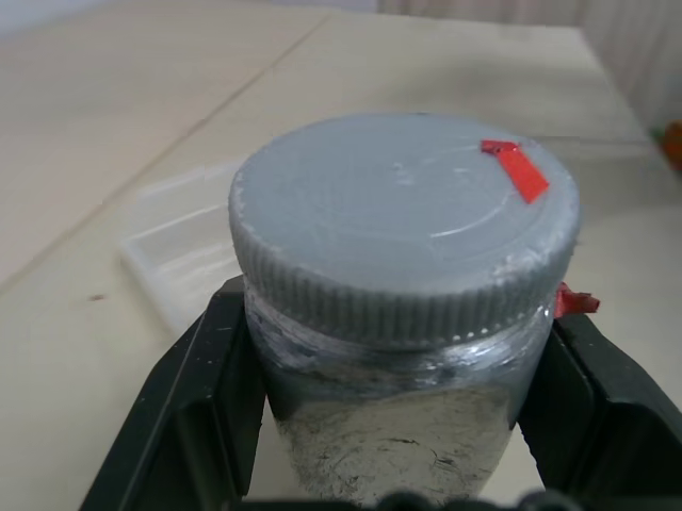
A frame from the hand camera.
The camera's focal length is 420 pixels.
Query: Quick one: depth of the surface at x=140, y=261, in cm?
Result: 19.4 centimetres
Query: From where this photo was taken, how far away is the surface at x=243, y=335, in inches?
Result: 2.8 inches
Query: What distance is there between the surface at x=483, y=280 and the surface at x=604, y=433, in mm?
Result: 34 millimetres
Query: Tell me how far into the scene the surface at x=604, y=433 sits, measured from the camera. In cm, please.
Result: 6.2 centimetres
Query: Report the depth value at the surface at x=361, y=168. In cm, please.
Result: 6.5 centimetres
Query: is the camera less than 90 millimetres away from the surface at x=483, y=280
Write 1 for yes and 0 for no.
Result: 1
